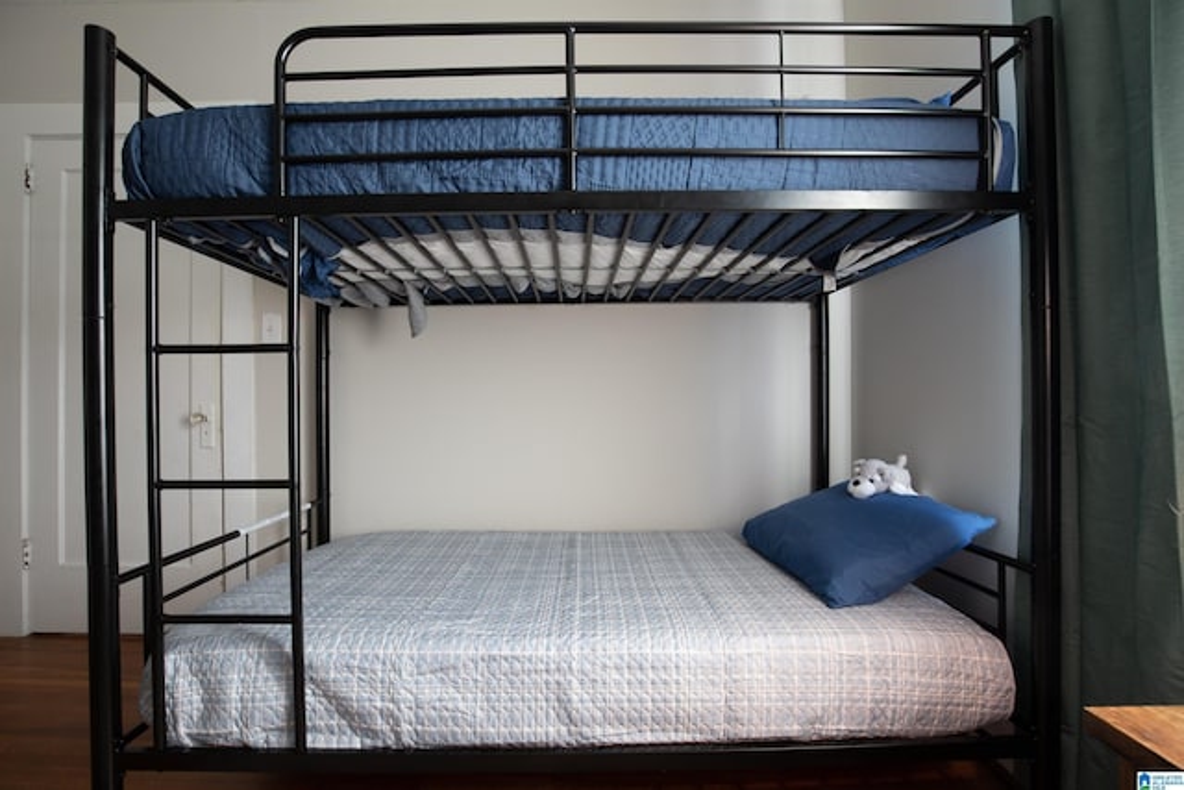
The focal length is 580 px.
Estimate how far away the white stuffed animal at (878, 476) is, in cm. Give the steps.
Endpoints: (847, 482), (912, 478)
Physical size ≈ 21.8 cm
Size in pixels = √((912 − 847)² + (482 − 478)²) = 65 px
Distance = focal length × physical size / size in pixels = 580 × 21.8 / 65 = 194.5 cm
